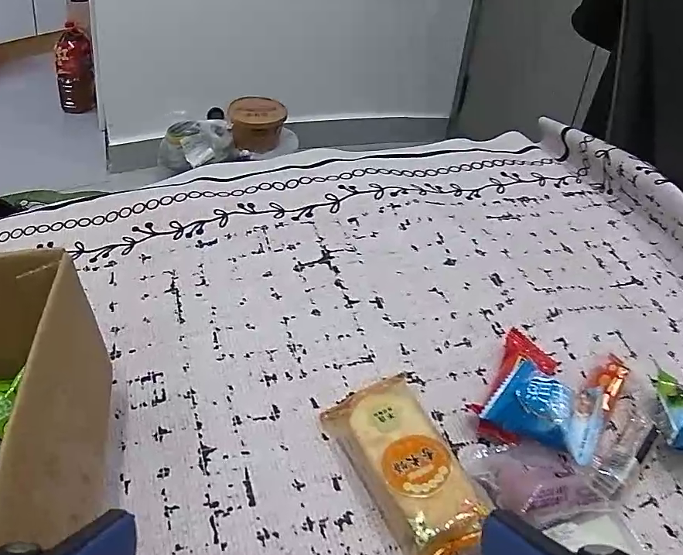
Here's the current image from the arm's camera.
Q: Estimate the distance between the camera and the oil bottle at pixel (76, 64).
A: 143.2 cm
Q: I'm wondering how far the patterned tablecloth at pixel (237, 343) is from the tub at pixel (256, 121).
A: 98.3 cm
Q: Tell me the distance between the camera and the orange cracker pack at pixel (408, 473).
A: 22.7 cm
Q: Depth reading at the cardboard box at pixel (35, 358)?
A: 17.1 cm
Q: How much distance separates the camera from the tub at pixel (256, 121)?
A: 120.8 cm
Q: How far away from the viewer does the patterned tablecloth at pixel (237, 343) sit?
A: 30.8 cm
